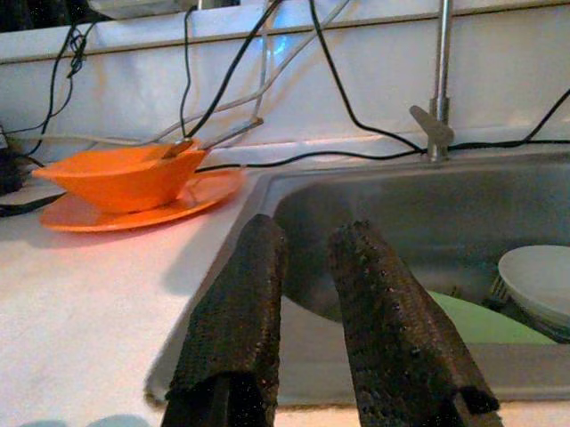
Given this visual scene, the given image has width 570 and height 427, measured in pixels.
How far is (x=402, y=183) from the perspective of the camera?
489 mm

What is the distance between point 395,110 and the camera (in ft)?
1.788

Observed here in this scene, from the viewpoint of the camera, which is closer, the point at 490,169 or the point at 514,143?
the point at 490,169

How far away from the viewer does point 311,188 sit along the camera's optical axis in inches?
18.47

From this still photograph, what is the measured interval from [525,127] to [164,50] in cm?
56.9

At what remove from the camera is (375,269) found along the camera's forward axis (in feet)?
0.244

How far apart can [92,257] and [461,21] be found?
557 mm

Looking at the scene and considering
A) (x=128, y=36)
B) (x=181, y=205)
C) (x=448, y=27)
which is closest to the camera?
(x=181, y=205)

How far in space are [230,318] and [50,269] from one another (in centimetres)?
28.1

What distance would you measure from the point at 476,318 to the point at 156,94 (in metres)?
0.543

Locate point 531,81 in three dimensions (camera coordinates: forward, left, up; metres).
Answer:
(0.527, -0.369, 0.191)

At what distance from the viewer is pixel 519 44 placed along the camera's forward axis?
0.510m

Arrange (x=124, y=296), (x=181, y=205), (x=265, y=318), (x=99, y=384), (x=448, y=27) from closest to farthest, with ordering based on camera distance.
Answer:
(x=265, y=318)
(x=99, y=384)
(x=124, y=296)
(x=181, y=205)
(x=448, y=27)

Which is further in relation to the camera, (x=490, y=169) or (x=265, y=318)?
(x=490, y=169)

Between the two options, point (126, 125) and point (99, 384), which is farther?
point (126, 125)

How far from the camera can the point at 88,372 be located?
0.166m

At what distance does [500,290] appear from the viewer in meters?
0.456

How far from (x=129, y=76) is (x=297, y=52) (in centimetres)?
27.5

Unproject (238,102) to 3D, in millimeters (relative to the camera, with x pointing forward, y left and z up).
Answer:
(520, 69, 156)

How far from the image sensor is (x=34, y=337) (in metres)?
0.194

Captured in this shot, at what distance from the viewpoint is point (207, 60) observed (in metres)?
0.532

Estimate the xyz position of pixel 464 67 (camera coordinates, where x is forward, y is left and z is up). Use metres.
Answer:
(0.526, -0.268, 0.212)

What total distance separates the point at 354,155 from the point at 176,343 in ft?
1.435
